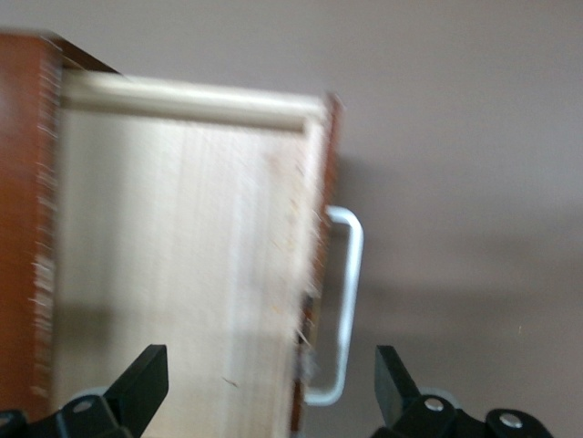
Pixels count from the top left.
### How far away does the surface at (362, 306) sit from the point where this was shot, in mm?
Around 429 millimetres.

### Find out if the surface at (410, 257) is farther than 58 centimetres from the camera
no

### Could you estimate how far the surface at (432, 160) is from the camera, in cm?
41.2 centimetres.

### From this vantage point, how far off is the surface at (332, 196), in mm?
About 421 millimetres.

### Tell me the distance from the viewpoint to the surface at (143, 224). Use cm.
Its depth is about 31.0 centimetres.

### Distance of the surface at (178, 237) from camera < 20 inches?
yes

